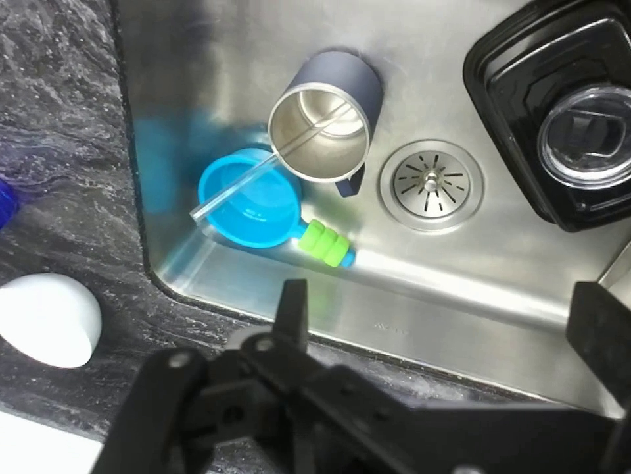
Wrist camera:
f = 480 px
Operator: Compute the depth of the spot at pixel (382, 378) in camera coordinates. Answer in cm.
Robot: 51.6cm.
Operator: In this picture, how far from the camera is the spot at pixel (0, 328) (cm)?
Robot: 55.4cm.
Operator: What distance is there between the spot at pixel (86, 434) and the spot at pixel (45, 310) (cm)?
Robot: 24.7cm.
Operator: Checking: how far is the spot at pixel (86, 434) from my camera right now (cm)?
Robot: 67.4cm.
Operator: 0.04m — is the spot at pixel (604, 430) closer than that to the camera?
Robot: No.
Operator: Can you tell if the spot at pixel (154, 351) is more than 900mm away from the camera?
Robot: No.
